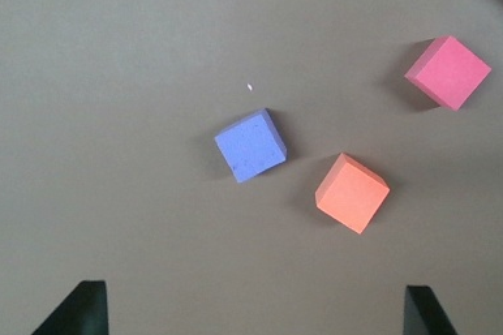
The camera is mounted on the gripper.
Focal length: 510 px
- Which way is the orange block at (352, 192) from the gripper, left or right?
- From what I can see, right.
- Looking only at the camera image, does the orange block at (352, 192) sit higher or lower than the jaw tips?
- In the camera image, the orange block at (352, 192) appears higher than the jaw tips.
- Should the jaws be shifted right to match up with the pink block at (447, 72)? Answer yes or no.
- Yes
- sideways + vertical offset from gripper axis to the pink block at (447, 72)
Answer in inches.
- The sideways and vertical offset from the gripper's axis to the pink block at (447, 72) is 7.2 in to the right and 3.2 in up.
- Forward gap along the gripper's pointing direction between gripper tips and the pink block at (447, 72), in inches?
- Approx. 15.6 in.
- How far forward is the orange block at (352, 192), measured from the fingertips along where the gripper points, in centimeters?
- About 40.5 cm along the axis.
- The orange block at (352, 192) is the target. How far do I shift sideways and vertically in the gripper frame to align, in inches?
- You'd move 3.2 in to the right and 2.2 in down.
